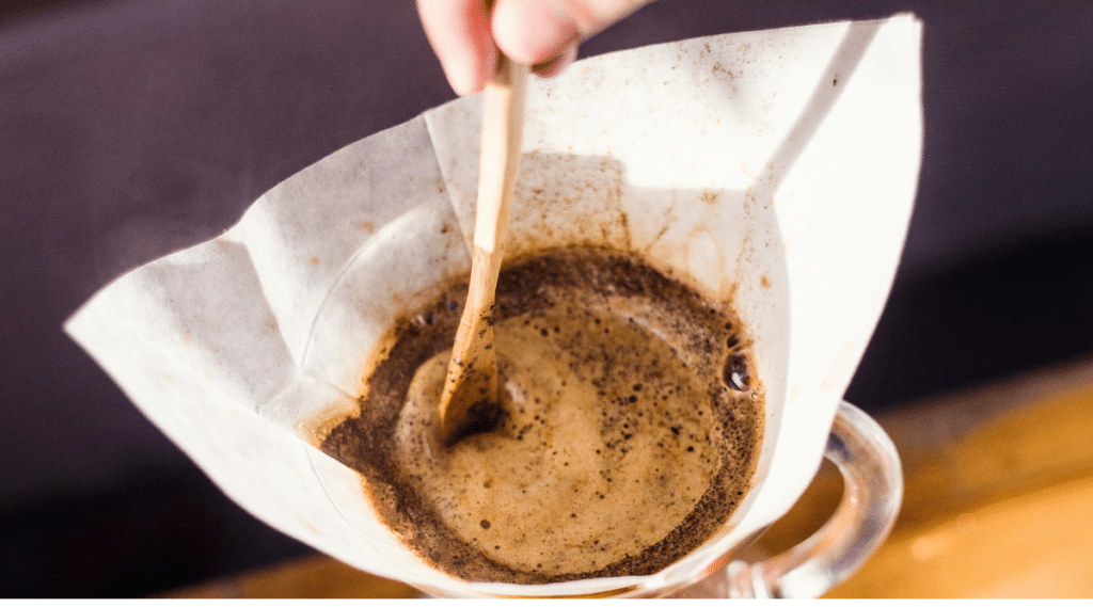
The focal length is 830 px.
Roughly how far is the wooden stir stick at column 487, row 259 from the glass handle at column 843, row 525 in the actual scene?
87 mm

